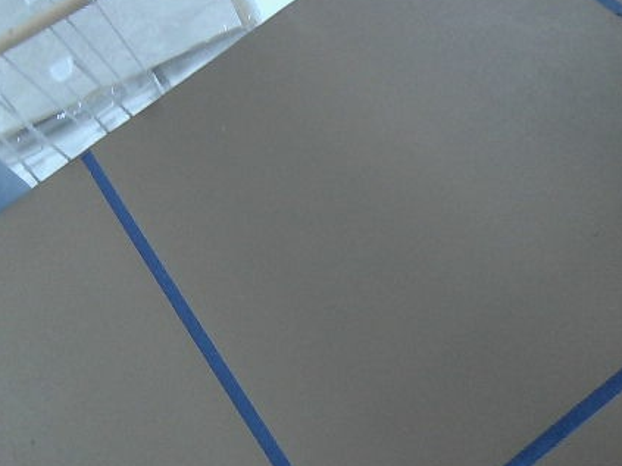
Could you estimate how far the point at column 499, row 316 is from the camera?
About 45.2 cm.
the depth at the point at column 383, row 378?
It's roughly 45.3 cm from the lens.
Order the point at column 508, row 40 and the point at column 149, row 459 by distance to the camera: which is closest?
Should be the point at column 149, row 459.
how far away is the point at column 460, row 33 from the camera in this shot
Roughly 55.3 cm from the viewpoint.
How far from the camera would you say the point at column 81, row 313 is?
Its depth is about 52.5 cm.
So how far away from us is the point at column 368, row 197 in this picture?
I'd say 51.1 cm.
